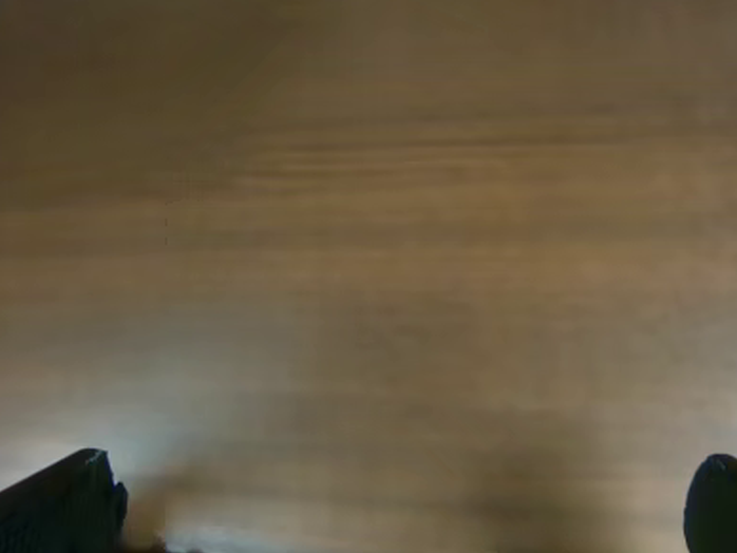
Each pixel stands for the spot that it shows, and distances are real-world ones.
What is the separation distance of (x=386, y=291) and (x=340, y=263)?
45 mm

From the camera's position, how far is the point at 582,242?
430mm

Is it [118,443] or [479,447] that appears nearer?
[479,447]

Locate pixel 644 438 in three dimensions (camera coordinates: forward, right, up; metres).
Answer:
(0.413, 0.189, -0.110)

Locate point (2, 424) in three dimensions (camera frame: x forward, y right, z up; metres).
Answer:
(0.613, -0.350, -0.142)

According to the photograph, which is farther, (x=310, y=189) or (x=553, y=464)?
(x=310, y=189)

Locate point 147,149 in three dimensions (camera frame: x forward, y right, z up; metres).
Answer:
(0.566, -0.199, 0.116)

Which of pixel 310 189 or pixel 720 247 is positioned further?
pixel 310 189

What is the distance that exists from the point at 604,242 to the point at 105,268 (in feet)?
1.427

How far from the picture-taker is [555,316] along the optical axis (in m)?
0.435

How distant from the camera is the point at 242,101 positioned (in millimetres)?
533

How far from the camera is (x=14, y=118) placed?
62.4 cm

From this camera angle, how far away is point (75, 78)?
0.599 metres

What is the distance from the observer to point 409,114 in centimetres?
47.9

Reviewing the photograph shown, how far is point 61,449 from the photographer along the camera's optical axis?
58.7 centimetres

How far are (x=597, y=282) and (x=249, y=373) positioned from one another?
28.7cm

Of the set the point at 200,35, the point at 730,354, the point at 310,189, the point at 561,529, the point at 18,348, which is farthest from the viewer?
the point at 18,348

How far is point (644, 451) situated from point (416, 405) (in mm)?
163

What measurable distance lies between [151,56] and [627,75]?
414 mm

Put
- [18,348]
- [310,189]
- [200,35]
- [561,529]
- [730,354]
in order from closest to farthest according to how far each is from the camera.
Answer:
[730,354] → [561,529] → [310,189] → [200,35] → [18,348]

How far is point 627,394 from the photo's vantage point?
41.7 cm

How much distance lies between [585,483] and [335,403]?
195 millimetres

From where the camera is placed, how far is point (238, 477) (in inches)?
20.56
